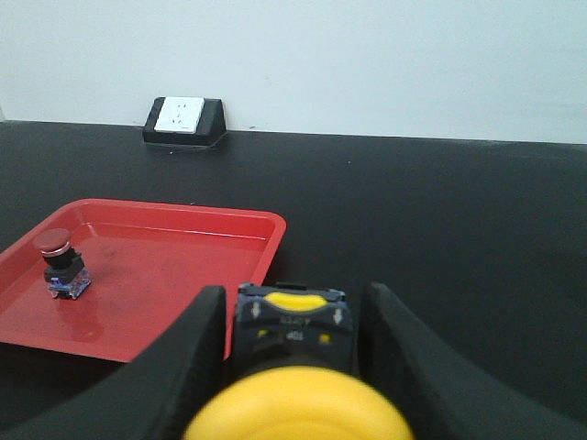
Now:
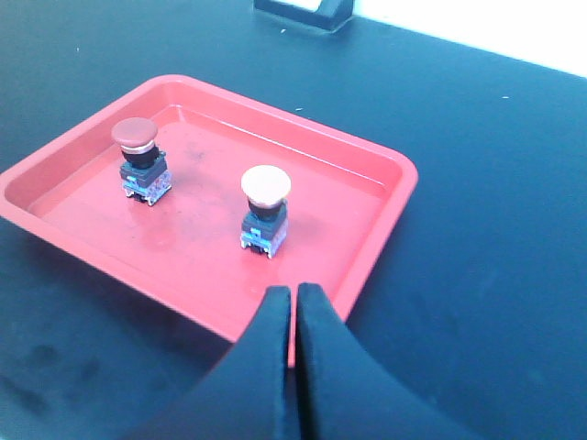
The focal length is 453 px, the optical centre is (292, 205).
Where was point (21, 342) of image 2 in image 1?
out of view
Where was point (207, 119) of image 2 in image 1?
[116, 227]
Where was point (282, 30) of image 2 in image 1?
[171, 152]
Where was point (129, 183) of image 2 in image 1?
[54, 284]
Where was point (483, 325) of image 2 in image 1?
[351, 313]
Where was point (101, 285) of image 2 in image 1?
[40, 366]
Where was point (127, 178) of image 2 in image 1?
[51, 279]
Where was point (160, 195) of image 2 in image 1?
[82, 289]
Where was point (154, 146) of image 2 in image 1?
[70, 247]
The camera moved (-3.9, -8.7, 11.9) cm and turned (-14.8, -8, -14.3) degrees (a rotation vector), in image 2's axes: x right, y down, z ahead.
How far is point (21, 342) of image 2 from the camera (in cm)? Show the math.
Same point in image 1: out of view, so can't triangulate
Depth ≈ 33.8 cm
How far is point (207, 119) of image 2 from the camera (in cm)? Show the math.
Same point in image 1: (116, 227)
Lens distortion: small
Without the rotation = (116, 227) rotated by (14.8, 8, 14.3) degrees = (195, 75)
Disparity in y = 75 - 119 = -44 px
Pixels from centre = 75 - 205 = -130 px
Depth = (focal length × move down - pixels from centre × move ahead) / disparity = (453 × (-8.7) - (-130) × 11.9) / (-44) = (-3941.1 - (-1547)) / (-44) = -2394.1 / (-44) = 54.4 cm
